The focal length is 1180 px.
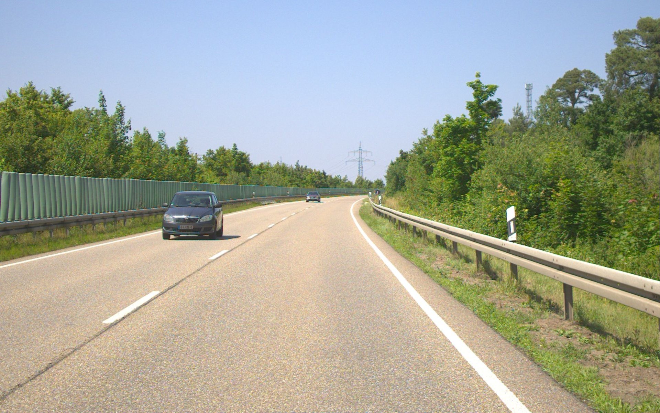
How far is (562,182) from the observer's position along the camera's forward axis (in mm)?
37200

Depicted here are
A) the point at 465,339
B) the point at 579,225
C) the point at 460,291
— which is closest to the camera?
the point at 465,339

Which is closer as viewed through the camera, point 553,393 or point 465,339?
point 553,393

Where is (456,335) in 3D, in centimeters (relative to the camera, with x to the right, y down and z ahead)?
(137, 140, 1256)

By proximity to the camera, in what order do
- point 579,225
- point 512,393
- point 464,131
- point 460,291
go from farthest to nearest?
point 464,131
point 579,225
point 460,291
point 512,393

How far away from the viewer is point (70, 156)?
46666 mm

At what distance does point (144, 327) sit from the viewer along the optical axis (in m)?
12.9

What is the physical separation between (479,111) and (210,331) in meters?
41.0

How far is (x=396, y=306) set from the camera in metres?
15.4

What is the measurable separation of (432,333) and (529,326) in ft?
4.75

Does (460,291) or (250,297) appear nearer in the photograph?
(250,297)

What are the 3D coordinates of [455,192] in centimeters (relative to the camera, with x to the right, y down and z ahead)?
(632, -49, 5806)

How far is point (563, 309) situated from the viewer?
16218 mm

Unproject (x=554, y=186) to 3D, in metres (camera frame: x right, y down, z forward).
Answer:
(7.11, -0.49, 36.92)

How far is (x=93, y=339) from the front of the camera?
468 inches

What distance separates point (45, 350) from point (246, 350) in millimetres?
1891

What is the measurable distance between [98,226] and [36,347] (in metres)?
28.5

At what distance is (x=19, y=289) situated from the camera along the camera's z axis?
57.4 ft

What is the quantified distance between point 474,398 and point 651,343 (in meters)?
4.63

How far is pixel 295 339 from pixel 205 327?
1479 millimetres

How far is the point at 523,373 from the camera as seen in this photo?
1000 cm

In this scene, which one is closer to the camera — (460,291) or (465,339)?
(465,339)

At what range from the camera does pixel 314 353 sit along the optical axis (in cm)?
1101
